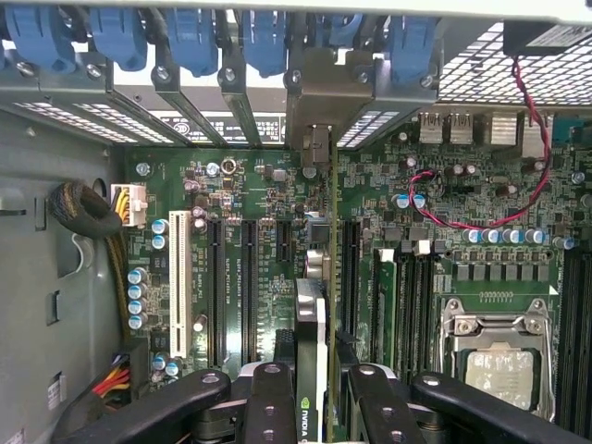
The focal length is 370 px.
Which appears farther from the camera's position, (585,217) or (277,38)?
(585,217)

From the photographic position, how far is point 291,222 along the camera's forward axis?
223 millimetres

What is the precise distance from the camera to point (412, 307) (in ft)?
0.746

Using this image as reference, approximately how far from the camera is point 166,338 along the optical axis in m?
0.221

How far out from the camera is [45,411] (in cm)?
15.8

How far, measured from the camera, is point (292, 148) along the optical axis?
21.7 cm

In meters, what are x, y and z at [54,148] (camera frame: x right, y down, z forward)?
(-0.107, -0.035, 0.160)

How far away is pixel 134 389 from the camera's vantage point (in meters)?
0.203

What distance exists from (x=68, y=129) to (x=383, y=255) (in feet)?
0.555

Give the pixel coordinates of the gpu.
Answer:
[313, 333]

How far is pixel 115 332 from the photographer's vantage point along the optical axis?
0.717 feet

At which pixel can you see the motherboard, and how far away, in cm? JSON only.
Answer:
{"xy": [443, 185], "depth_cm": 22.4}

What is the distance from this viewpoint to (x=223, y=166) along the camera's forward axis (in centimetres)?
22.0

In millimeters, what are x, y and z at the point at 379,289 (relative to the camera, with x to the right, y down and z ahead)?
(51, 38, 218)

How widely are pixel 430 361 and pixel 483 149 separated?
135 millimetres

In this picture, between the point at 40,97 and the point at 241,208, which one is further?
the point at 241,208

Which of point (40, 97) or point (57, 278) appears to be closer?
point (40, 97)

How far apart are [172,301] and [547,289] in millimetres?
234

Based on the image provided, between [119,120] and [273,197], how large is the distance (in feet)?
0.318
